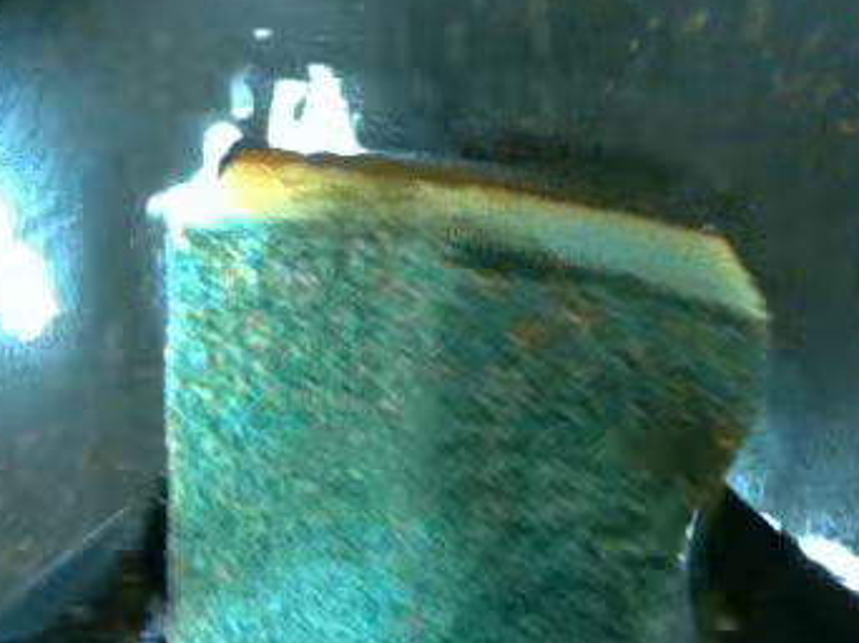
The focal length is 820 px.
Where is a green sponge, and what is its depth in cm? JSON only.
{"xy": [445, 418], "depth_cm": 7.7}
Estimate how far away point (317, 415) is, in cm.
7.7
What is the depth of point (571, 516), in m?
0.080
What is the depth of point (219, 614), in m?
0.082
